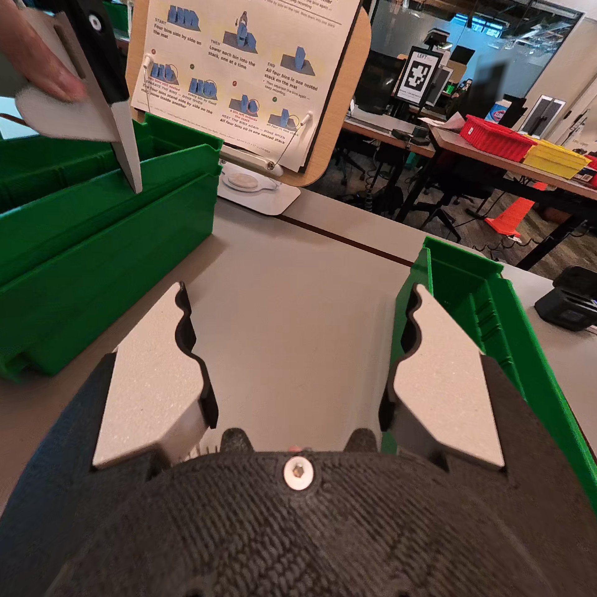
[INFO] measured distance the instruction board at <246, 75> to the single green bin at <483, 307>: 46 centimetres
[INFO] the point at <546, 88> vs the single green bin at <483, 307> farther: The point at <546, 88>
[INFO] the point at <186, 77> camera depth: 37 centimetres
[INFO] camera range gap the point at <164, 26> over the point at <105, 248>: 16 centimetres
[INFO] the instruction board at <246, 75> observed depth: 36 centimetres
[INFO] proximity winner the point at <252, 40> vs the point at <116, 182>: The point at <116, 182>
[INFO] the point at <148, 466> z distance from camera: 5 centimetres
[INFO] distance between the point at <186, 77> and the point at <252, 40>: 11 centimetres
